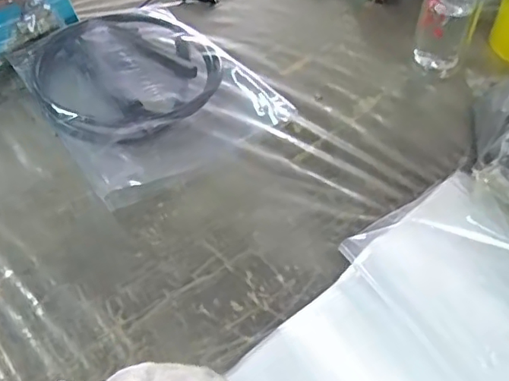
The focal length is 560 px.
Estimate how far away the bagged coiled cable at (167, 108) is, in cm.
70.3
